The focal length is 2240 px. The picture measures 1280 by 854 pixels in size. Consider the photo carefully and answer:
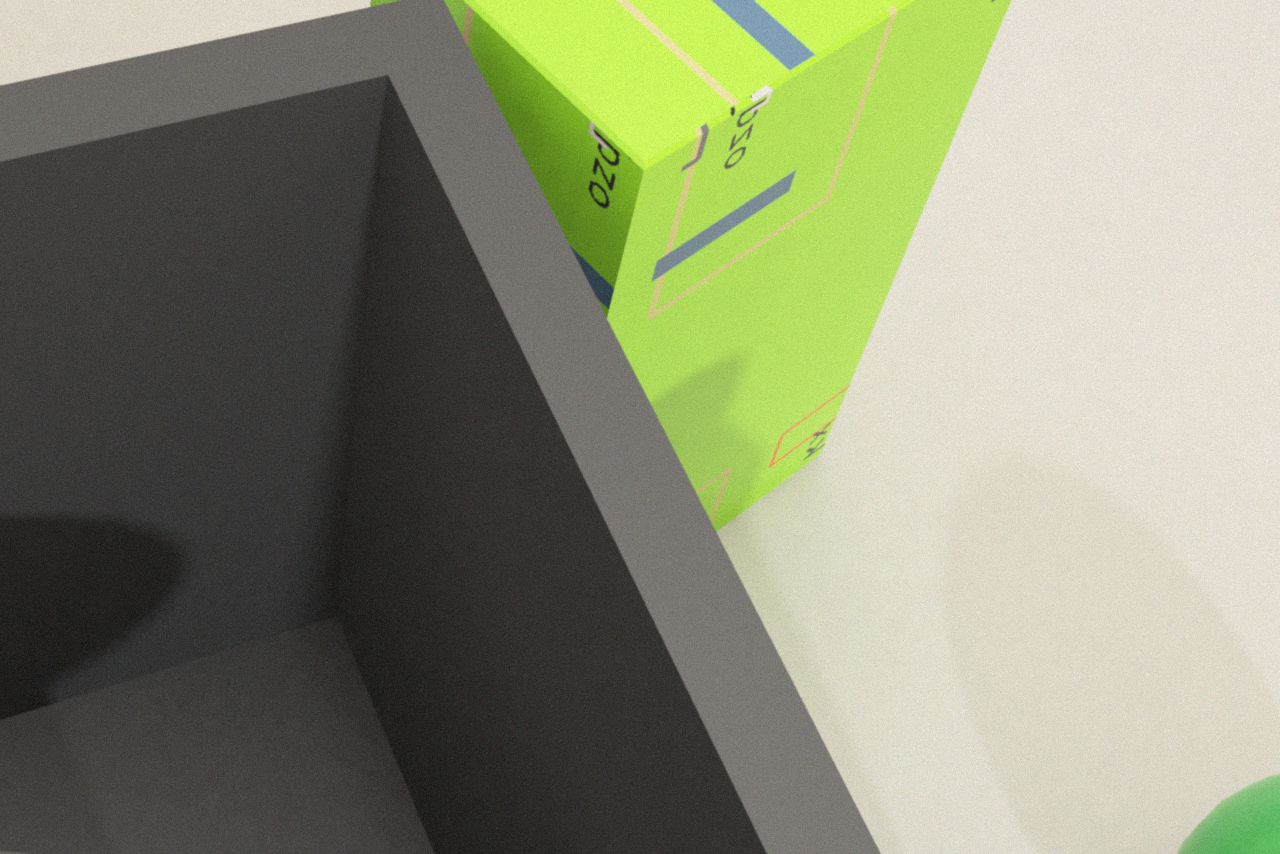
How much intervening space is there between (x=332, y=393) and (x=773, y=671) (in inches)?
5.32

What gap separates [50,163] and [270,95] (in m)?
0.032

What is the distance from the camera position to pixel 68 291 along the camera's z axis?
0.337 meters

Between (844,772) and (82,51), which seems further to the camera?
(82,51)

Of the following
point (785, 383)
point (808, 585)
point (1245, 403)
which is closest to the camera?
point (785, 383)

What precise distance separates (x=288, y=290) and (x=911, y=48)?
0.109m

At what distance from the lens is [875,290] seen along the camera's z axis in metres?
0.450

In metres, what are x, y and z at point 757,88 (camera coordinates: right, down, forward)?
(0.018, -0.051, 0.339)

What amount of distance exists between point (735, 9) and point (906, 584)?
0.599 feet

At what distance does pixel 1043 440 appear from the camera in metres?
0.521

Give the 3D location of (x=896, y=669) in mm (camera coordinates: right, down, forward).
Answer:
(55, 52, 482)

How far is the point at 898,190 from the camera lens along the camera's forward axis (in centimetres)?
41.6

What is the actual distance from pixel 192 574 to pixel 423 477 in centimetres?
7.6

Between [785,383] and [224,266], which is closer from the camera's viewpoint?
[224,266]

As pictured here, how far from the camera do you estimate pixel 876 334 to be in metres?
0.530

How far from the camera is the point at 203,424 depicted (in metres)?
0.383

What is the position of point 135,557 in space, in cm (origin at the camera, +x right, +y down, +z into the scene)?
(-9.2, 2.4, 41.0)

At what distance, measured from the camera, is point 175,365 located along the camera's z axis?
1.196 feet

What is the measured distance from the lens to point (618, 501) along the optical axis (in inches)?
11.52

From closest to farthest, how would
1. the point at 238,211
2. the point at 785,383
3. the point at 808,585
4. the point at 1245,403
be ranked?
the point at 238,211
the point at 785,383
the point at 808,585
the point at 1245,403

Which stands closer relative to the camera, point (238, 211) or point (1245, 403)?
point (238, 211)

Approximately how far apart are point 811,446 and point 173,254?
0.638 feet

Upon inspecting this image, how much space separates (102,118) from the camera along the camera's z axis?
0.314 metres
